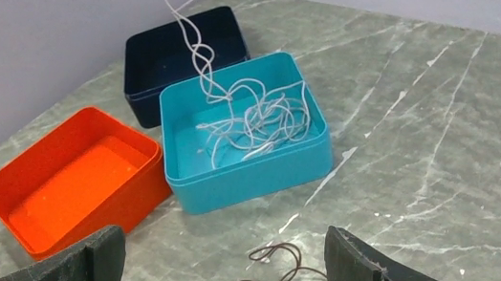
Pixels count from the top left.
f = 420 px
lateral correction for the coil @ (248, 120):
right
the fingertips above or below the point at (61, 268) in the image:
above
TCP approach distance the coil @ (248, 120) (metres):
0.347
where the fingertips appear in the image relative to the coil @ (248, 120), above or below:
below
